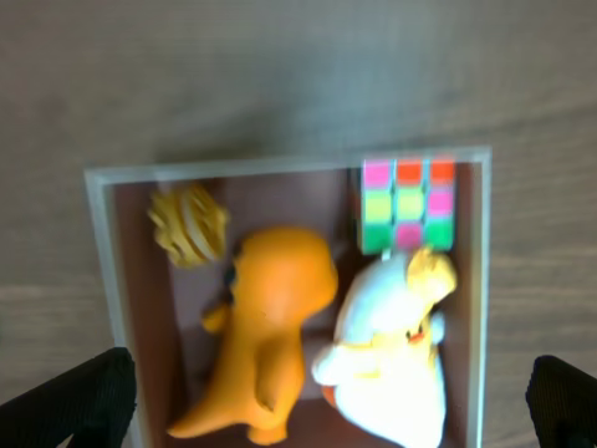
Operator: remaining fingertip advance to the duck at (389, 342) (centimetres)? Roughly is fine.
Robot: 11 cm
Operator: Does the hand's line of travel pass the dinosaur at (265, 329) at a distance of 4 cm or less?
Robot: no
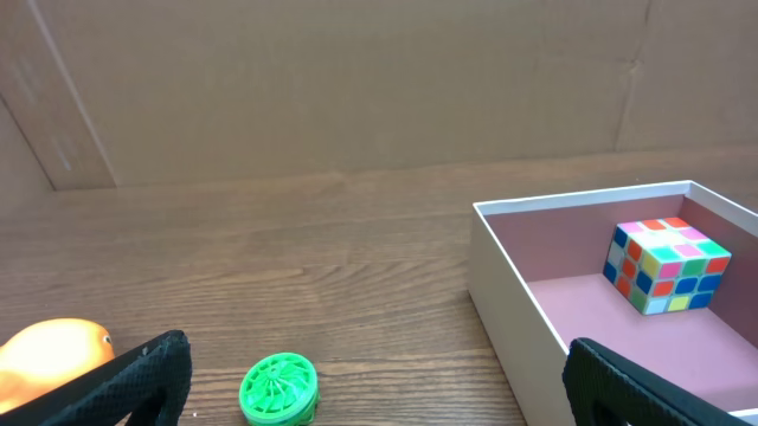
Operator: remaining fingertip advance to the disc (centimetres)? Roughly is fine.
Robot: 10 cm
